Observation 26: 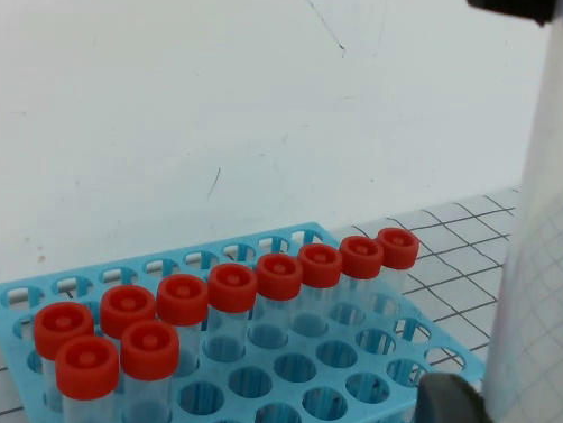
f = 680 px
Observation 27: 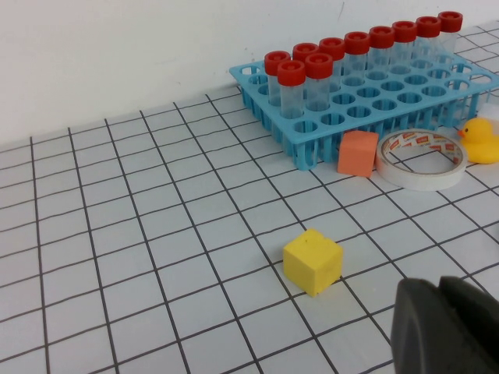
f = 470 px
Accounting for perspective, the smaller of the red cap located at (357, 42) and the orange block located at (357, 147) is the red cap.
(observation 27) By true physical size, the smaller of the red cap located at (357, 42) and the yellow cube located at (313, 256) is the red cap.
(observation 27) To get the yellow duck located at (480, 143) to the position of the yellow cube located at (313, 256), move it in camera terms 196 millimeters to the left, 103 millimeters down and 133 millimeters back.
